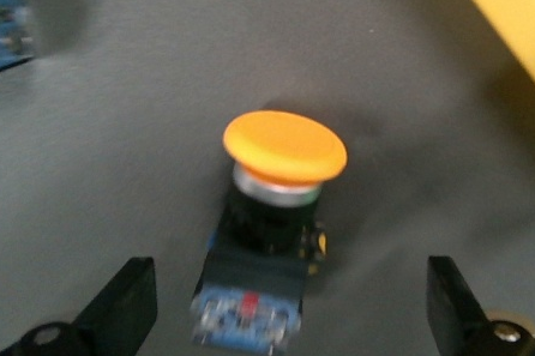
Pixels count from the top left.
1. How far does the yellow button seen at [283, 149] extend at its longest?
4.0cm.
2. Estimate how far from the lens the yellow button seen at [283, 149] is.
14.4cm.
